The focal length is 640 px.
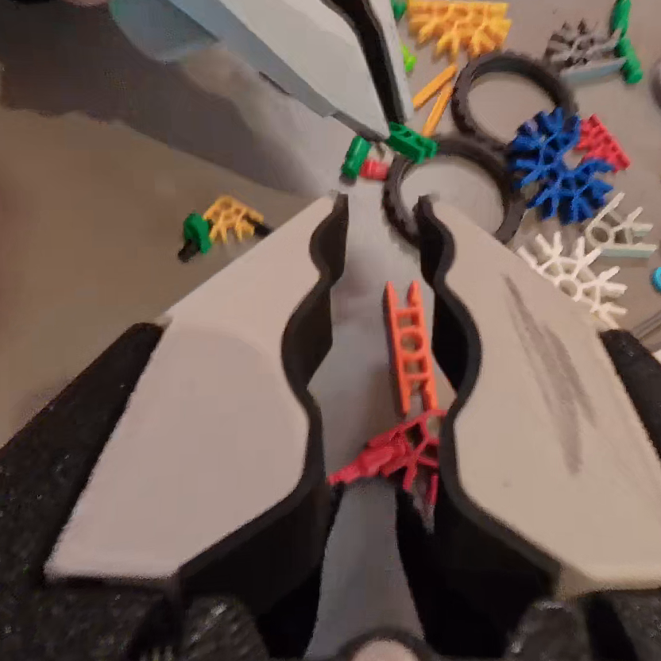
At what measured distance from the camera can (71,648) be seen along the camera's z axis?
2.46 inches

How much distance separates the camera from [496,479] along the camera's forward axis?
2.87 inches

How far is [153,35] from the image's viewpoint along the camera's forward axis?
0.16 metres

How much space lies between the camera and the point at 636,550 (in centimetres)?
6.5

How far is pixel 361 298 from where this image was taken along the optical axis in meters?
0.19
